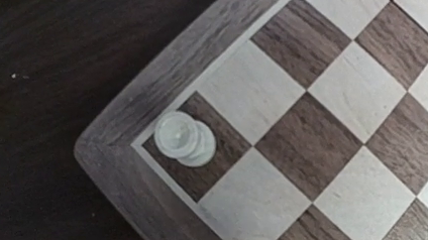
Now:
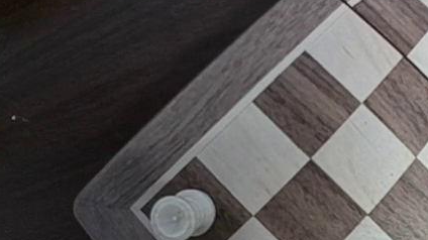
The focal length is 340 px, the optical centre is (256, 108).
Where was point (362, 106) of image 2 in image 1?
[354, 43]
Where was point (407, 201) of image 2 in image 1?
[401, 132]
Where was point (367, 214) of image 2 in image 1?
[364, 144]
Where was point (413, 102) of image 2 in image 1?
[401, 41]
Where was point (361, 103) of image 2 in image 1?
[352, 40]
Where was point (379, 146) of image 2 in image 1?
[371, 80]
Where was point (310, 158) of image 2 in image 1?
[306, 90]
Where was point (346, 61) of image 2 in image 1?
[337, 3]
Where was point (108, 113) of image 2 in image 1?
[108, 64]
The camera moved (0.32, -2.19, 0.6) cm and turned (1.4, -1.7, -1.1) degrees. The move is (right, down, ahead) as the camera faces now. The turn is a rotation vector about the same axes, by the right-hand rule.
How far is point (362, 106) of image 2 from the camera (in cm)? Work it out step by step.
Same point in image 1: (354, 43)
Lens distortion: small
Corrected for the turn = (354, 43) rotated by (-1.4, 1.7, 1.1) degrees = (366, 53)
Parallax in y = 53 - 106 = -53 px
Pixels from centre = 53 - 108 = -55 px
Depth = (focal length * move down - pixels from centre * move ahead) / parallax = (340 * (-2.19) - (-55) * 0.6) / (-53) = (-744.6 - (-33)) / (-53) = -711.6 / (-53) = 13.4 cm
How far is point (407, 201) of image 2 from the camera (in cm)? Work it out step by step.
Same point in image 1: (401, 132)
Lens distortion: too large to triangulate
Depth by eye: about 11.9 cm
